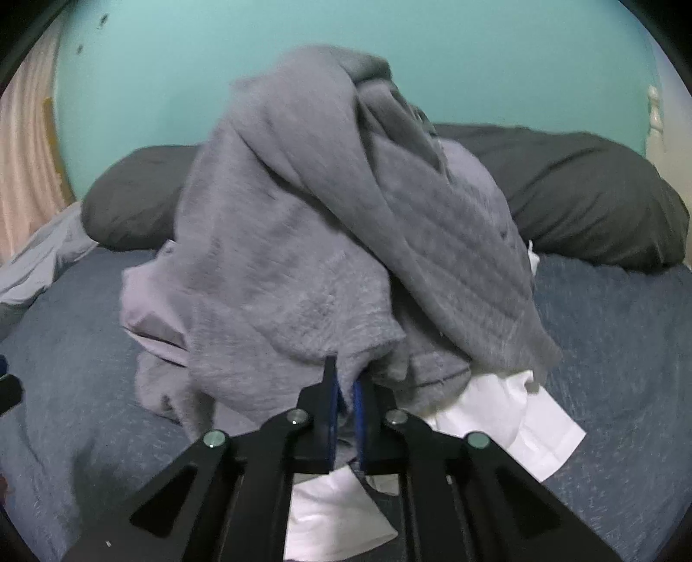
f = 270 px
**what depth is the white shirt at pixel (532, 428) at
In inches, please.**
6.7 in from the camera.

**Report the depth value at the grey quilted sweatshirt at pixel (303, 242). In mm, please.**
152 mm.

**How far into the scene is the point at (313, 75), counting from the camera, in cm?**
That's 11.5 cm.

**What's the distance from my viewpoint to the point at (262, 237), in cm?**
Approximately 15.6 cm.

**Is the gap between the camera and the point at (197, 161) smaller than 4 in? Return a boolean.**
false

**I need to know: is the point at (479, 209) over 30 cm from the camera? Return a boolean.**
false

